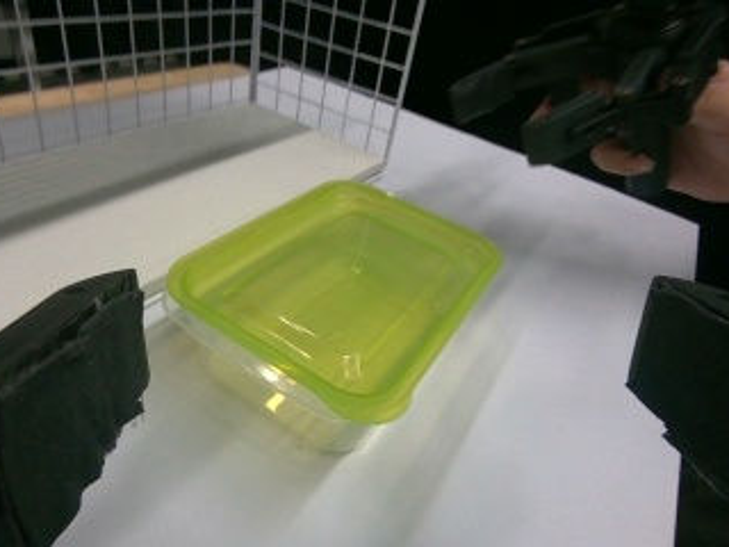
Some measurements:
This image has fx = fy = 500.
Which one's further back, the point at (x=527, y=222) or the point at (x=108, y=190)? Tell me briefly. The point at (x=527, y=222) lies farther out.
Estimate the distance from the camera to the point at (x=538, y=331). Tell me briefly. Depth: 302 mm.
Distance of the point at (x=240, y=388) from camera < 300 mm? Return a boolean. True
